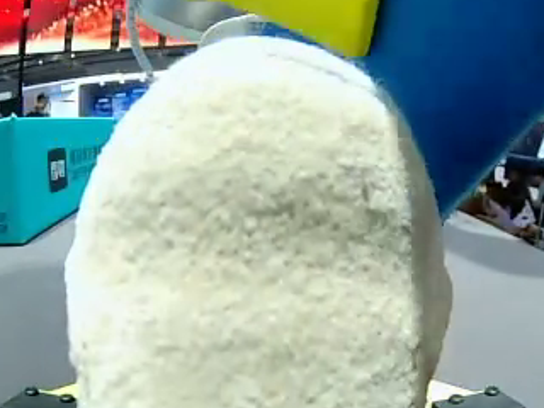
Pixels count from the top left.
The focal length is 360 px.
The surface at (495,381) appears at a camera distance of 0.141 metres.
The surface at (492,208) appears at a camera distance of 3.445 metres.
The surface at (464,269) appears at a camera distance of 0.294 metres.
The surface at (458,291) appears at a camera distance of 0.249 metres.
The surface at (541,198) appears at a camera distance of 2.589 metres.
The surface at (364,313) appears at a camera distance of 0.049 metres.
